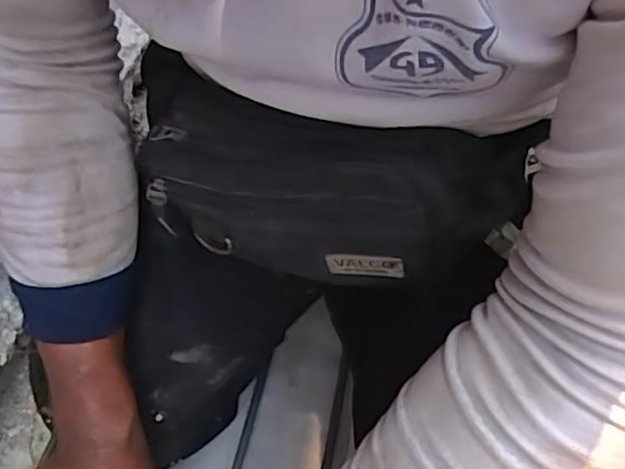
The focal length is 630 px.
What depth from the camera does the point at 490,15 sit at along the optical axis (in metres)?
0.20

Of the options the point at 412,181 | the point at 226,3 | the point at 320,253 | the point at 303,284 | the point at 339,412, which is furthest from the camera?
the point at 339,412

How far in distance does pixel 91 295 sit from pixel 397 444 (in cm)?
23.0

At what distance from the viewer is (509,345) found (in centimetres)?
25.9

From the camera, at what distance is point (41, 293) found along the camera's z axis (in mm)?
396

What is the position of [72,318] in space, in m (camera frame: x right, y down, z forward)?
(-0.152, 0.054, 0.400)

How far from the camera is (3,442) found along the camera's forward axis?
1.858 ft

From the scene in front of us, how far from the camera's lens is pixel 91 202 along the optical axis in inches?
15.48

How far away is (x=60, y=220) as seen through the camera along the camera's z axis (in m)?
0.38

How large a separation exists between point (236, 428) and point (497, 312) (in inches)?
14.85

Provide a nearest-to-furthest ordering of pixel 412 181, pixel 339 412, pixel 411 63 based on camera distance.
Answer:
pixel 411 63, pixel 412 181, pixel 339 412

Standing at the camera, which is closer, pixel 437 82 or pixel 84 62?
pixel 437 82

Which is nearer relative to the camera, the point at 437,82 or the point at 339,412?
the point at 437,82

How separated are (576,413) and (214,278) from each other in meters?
0.28

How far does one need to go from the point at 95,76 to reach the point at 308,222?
0.529 feet

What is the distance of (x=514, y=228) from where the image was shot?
37.9cm

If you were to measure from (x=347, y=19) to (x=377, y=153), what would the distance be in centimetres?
9.9

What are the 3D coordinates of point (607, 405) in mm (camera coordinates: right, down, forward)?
(104, 60, 221)

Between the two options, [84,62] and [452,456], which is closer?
[452,456]

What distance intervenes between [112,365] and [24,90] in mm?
181

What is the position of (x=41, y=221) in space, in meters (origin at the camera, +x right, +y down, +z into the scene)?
(-0.164, -0.008, 0.379)

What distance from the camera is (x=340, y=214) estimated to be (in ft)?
1.13

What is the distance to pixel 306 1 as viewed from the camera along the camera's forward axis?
235 millimetres
